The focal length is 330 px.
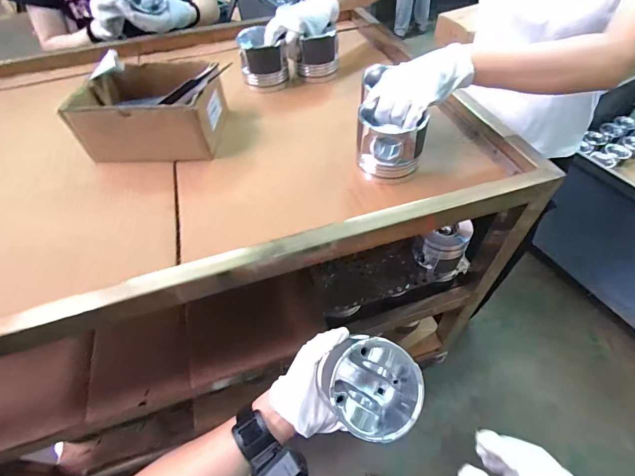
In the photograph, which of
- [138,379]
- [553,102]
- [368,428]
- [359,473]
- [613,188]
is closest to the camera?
[368,428]

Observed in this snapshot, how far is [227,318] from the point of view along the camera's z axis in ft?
1.84

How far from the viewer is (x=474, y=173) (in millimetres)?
484

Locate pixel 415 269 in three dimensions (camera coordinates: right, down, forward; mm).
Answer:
(191, 61, 648)

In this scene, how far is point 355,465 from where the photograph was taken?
1248 mm

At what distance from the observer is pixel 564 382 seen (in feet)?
3.97

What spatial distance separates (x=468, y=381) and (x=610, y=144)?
1.20m

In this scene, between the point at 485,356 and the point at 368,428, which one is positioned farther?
the point at 485,356

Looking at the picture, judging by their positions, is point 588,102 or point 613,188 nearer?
point 588,102

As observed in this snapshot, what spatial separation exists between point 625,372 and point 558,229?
62.4 cm

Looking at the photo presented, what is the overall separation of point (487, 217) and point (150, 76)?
616 mm

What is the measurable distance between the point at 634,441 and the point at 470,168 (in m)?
1.32

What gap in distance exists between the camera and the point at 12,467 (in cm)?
71.1

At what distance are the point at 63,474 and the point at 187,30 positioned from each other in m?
1.08

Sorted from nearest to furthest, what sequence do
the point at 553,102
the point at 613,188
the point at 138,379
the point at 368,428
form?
the point at 368,428
the point at 138,379
the point at 553,102
the point at 613,188

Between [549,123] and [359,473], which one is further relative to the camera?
[359,473]

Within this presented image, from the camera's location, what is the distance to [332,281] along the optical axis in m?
0.64

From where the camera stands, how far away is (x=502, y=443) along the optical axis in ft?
1.00

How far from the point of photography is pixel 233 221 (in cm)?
47.4

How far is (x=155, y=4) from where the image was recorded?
2.578 ft

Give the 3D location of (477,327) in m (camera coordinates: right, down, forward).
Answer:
(0.648, 0.364, 1.335)

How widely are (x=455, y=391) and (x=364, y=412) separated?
114.9cm

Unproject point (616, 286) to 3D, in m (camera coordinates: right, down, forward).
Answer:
(1.168, 0.189, 1.277)
